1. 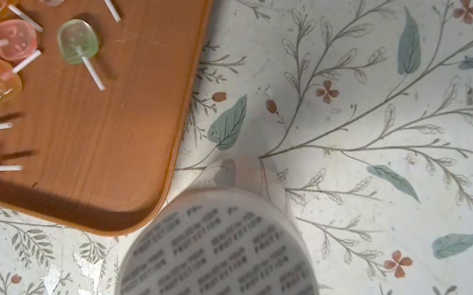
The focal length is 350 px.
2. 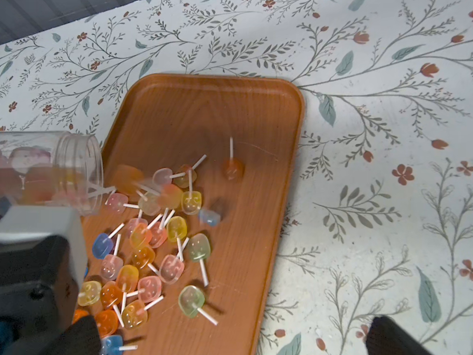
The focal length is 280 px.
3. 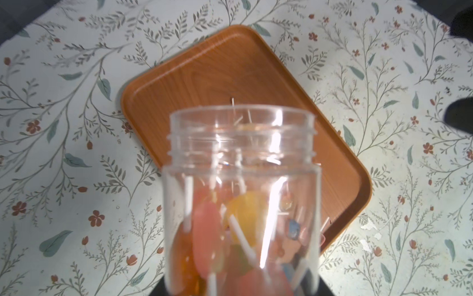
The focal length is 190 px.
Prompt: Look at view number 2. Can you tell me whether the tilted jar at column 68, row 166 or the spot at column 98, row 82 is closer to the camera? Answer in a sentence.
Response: The tilted jar at column 68, row 166 is the nearer one.

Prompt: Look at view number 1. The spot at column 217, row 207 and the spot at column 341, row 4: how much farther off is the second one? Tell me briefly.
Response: Close to 10.8 centimeters.

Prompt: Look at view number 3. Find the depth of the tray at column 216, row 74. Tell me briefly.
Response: Approximately 28.2 centimeters.

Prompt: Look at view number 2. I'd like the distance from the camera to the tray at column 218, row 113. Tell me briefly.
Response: Close to 30.9 centimeters.

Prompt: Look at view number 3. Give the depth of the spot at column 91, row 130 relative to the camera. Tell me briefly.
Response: Close to 24.3 centimeters.

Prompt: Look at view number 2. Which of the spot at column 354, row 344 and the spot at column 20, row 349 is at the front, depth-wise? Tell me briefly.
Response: the spot at column 20, row 349

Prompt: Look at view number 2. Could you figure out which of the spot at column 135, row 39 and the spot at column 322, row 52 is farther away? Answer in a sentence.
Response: The spot at column 135, row 39 is farther.

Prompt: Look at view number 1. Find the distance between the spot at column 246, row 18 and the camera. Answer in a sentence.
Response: The spot at column 246, row 18 sits about 20.4 centimeters away.

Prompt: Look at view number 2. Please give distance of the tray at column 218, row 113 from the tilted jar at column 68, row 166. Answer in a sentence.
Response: I get 17.6 centimeters.

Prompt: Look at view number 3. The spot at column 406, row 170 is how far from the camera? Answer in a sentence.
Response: That's 28.7 centimeters.

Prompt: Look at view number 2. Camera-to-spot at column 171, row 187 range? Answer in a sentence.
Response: It's roughly 28.9 centimeters from the lens.

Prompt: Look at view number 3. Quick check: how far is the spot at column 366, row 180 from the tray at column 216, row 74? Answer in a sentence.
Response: They're about 25.4 centimeters apart.

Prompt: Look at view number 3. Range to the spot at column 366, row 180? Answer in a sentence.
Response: That's 26.3 centimeters.

